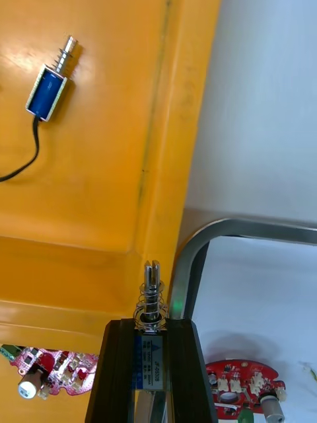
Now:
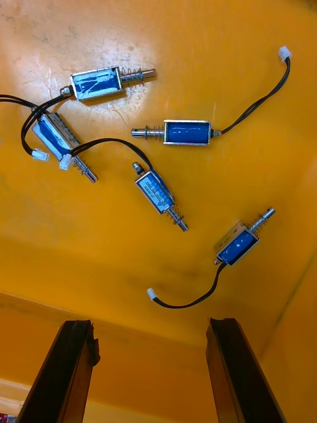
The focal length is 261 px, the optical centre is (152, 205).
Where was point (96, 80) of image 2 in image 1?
out of view
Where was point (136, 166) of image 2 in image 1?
out of view
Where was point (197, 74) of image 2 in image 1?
out of view
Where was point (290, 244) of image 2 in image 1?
[123, 93]
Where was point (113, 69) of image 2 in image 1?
out of view
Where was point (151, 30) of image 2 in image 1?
out of view
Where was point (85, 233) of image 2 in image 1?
out of view
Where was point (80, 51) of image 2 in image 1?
out of view
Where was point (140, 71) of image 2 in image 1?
out of view
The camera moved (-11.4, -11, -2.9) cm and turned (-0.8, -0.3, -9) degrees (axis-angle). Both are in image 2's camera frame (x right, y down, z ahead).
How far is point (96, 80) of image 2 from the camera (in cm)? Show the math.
Match in image 1: out of view, so can't triangulate
Depth ≈ 15.9 cm
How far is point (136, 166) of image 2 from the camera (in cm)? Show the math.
Match in image 1: out of view, so can't triangulate
Depth ≈ 17.6 cm
